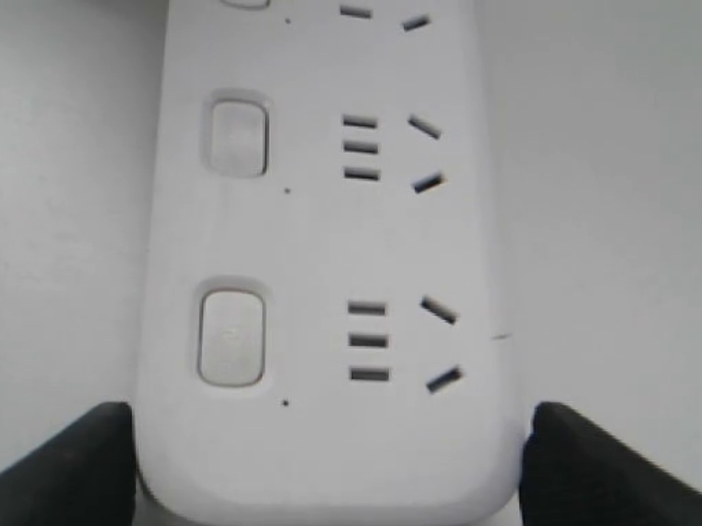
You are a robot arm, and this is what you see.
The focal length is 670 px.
<question>Which way should the gripper drift, right or left, to bump into the switch?
A. right B. left</question>
<answer>B. left</answer>
<question>Cutting away the image from the top down, is the power strip gone before the switch?
A. yes B. no</question>
<answer>B. no</answer>
<question>If this photo were rotated 180 degrees, which would then sit nearer the bottom edge, the power strip or the switch?
A. the power strip B. the switch</question>
<answer>B. the switch</answer>
